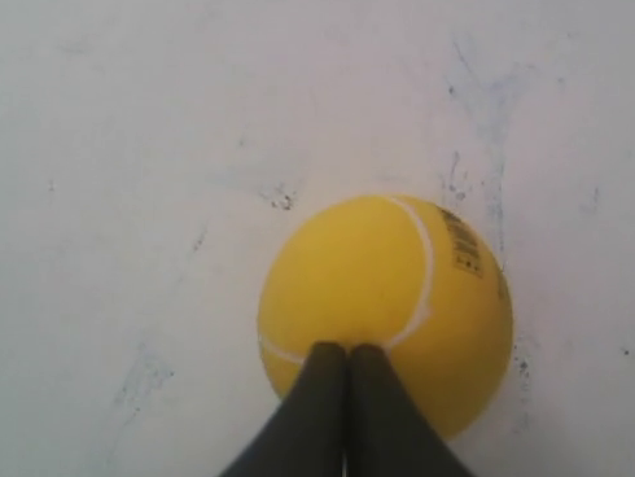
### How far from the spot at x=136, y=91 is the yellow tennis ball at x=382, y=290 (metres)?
0.087 m

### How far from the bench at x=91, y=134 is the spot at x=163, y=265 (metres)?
0.039 m

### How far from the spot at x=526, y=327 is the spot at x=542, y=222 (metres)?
0.030 m

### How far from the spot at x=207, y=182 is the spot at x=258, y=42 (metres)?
0.040 m

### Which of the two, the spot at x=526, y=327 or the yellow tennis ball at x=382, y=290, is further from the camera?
The spot at x=526, y=327

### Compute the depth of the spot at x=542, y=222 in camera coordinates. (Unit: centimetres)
17.7 cm

